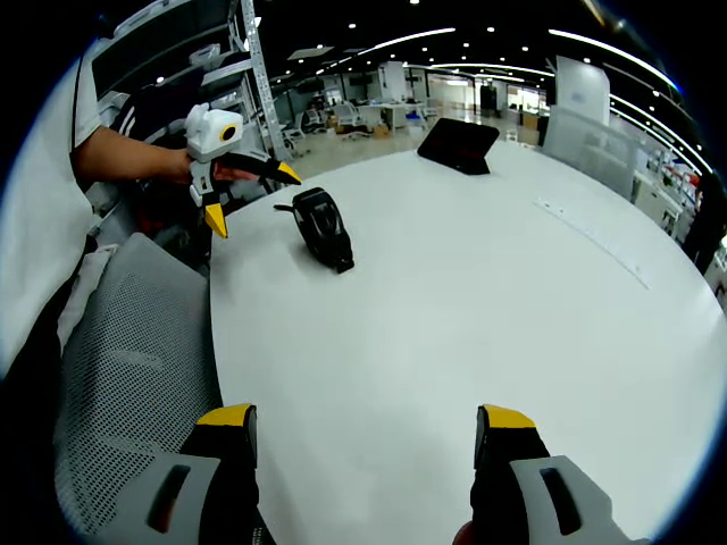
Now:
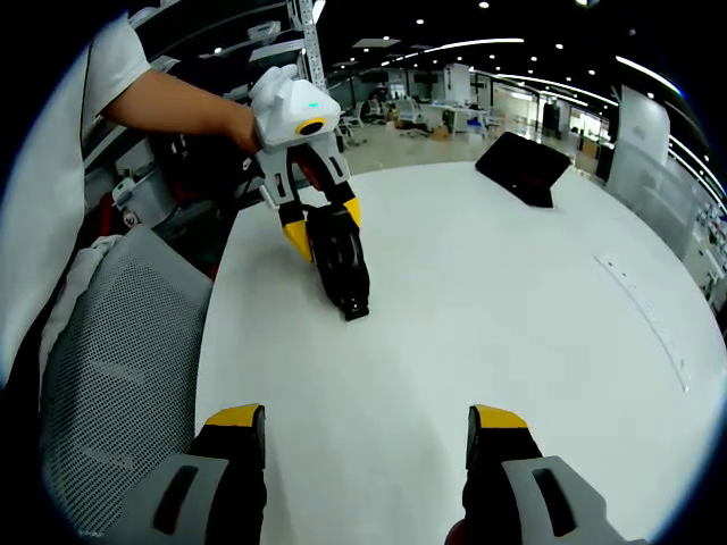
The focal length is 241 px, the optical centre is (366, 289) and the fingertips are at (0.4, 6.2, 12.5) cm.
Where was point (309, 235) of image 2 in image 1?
[297, 214]
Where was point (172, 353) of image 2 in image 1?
[185, 338]
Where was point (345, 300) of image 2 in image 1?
[335, 259]
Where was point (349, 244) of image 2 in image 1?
[332, 213]
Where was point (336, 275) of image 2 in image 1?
[324, 240]
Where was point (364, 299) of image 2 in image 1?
[349, 255]
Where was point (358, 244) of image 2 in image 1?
[338, 215]
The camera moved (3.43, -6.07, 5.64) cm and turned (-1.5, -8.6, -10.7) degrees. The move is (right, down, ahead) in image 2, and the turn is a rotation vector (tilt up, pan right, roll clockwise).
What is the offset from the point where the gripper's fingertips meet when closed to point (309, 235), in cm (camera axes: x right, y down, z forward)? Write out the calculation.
Same point in image 1: (297, 214)
Lens distortion: small
Corrected for the turn = (297, 214) rotated by (1.5, 8.6, 10.7) degrees = (349, 201)
Shift in x = 349 - 309 = 40 px
Pixels from centre = 349 - 366 = -17 px
Depth = (focal length * move right - pixels from centre * move ahead) / shift = (241 * 3.43 - (-17) * 5.64) / 40 = (826.63 - (-95.88)) / 40 = 922.51 / 40 = 23.1 cm
Right of the camera ~ -5.7 cm
Down from the camera ~ -5.4 cm
From the fingertips = (right, down, depth) - fingertips = (-5.7, -5.4, 23.1) - (0.4, 6.2, 12.5) = (-6.1, -11.6, 10.6) cm
Would closing now pinch that exact spot? no
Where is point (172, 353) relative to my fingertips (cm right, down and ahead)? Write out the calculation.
Same point in image 1: (185, 338)
Lens distortion: too large to triangulate
Estimated depth ~ 20.5 cm
Right of the camera ~ -22.7 cm
Down from the camera ~ 7.5 cm
From the fingertips = (right, down, depth) - fingertips = (-22.7, 7.5, 20.5) - (0.4, 6.2, 12.5) = (-23.1, 1.3, 8.0) cm
Would closing now pinch that exact spot? no
